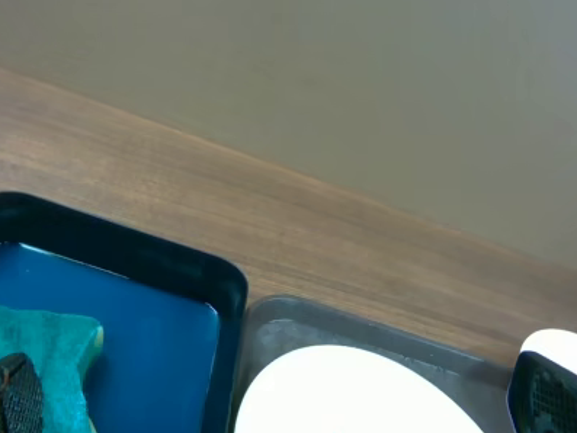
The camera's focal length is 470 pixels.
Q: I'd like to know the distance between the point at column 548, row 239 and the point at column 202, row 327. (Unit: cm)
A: 56.3 centimeters.
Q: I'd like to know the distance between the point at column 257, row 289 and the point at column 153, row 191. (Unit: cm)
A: 15.3 centimeters.
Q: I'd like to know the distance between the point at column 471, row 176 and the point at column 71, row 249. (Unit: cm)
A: 50.6 centimeters.
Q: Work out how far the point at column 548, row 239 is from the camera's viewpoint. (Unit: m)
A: 0.687 meters.
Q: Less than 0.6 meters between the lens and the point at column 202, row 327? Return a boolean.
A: True
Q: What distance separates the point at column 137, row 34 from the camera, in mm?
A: 541 millimeters.
